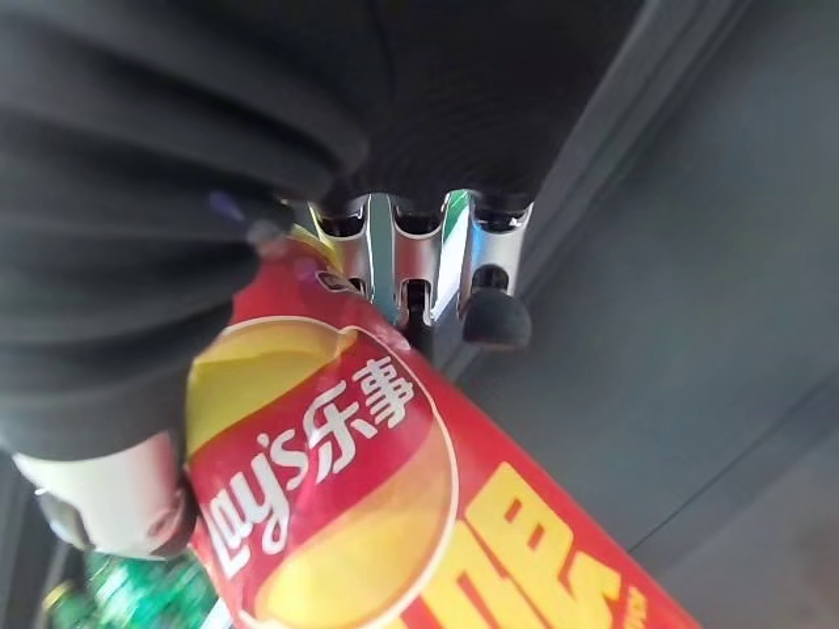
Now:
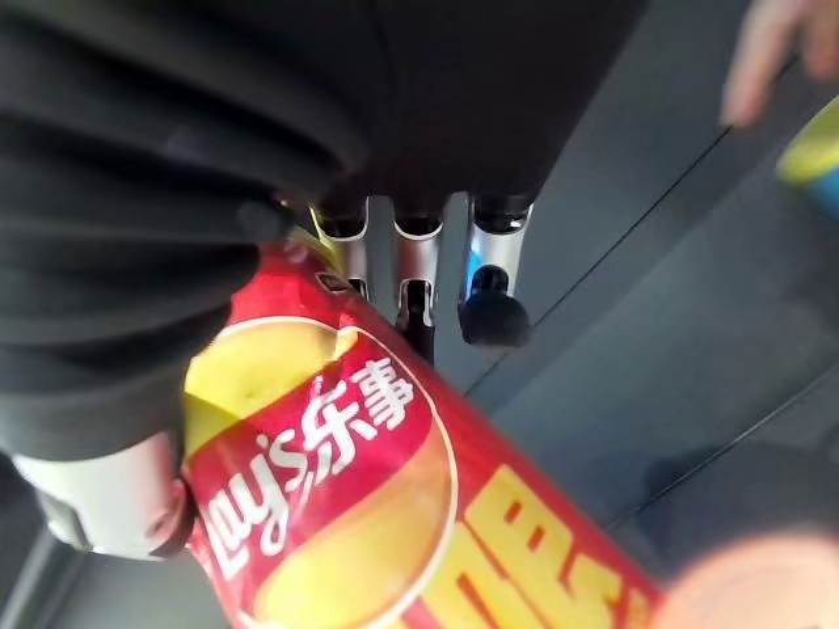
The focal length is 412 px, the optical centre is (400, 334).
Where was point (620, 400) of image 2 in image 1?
[733, 607]
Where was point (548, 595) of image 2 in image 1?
moved
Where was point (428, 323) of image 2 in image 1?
on the gripper
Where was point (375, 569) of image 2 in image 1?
moved
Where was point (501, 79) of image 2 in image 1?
on the gripper
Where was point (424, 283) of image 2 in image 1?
on the gripper
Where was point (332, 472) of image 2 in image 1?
moved
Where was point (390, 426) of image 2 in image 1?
moved
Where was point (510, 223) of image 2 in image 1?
on the gripper
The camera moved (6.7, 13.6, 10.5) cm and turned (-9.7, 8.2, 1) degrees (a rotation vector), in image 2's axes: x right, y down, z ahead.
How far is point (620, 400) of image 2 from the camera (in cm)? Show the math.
In image 1: (733, 607)
Lens distortion: small
Corrected for the turn = (733, 607) rotated by (9.7, -8.2, -1) degrees = (626, 493)
Disparity in y = 493 - 400 = 93 px
Pixels from centre = 493 - 334 = 159 px
Depth = (focal length * move down - pixels from centre * move ahead) / disparity = (412 * 13.6 - 159 * 10.5) / 93 = (5603.2 - 1669.5) / 93 = 3933.7 / 93 = 42.3 cm
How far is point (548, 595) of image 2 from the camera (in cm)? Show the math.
In image 1: it moved, so can't triangulate
Estimated depth: about 7.2 cm
